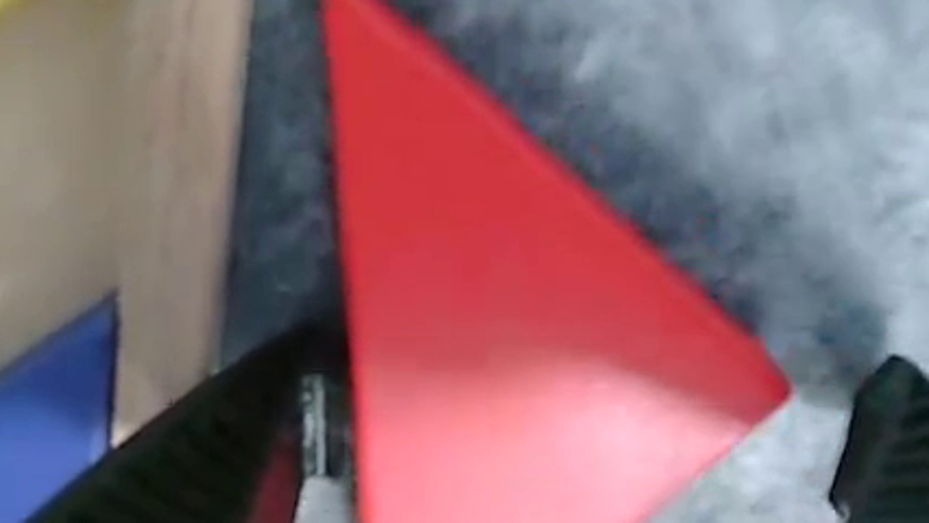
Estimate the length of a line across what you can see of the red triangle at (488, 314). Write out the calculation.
Physical span ≈ 3.9 cm
Endpoints: (348, 325), (711, 299)
Span in the image = sqrt((711 - 348)^2 + (325 - 299)^2) = 364 px
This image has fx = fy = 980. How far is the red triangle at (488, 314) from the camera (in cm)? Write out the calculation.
Depth = focal length * physical span / span in the image = 980 * 3.9 / 364 = 10.5 cm
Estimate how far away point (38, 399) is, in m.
0.110
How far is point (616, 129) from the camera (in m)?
0.106
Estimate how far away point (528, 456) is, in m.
0.108
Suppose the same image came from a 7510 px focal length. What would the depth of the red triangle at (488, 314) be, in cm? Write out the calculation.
Depth = focal length * physical span / span in the image = 7510 * 3.9 / 364 = 80.5 cm
